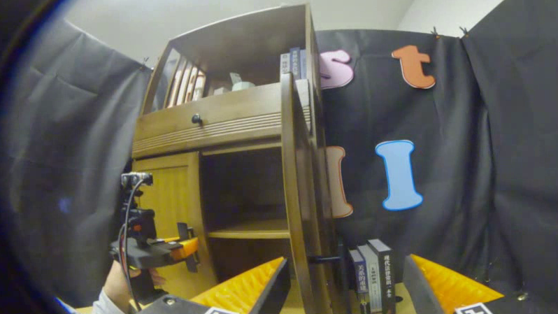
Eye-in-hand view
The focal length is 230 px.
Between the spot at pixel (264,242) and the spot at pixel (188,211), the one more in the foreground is the spot at pixel (188,211).
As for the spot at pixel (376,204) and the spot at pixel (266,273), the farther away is the spot at pixel (376,204).
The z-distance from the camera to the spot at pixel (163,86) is 1163 millimeters.
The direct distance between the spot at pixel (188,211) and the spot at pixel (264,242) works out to 402 millimeters.
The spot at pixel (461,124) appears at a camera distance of 690 millimeters.
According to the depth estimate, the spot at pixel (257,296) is 97 millimeters from the camera.
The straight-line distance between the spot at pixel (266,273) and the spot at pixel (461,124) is 970 millimeters.
